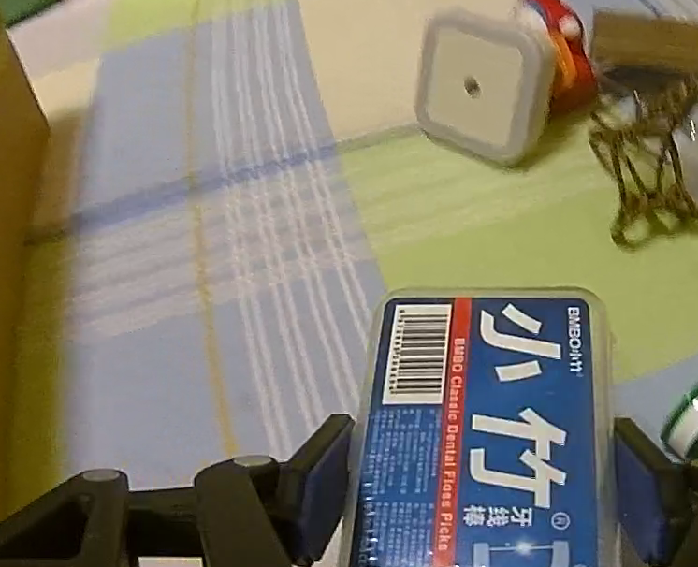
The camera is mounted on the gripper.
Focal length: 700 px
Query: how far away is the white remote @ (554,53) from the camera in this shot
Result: I can't find the white remote in this picture.
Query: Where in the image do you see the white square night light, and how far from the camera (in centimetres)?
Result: (484,93), 31.3cm
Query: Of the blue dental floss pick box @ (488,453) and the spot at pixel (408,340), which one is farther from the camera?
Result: The spot at pixel (408,340) is further away.
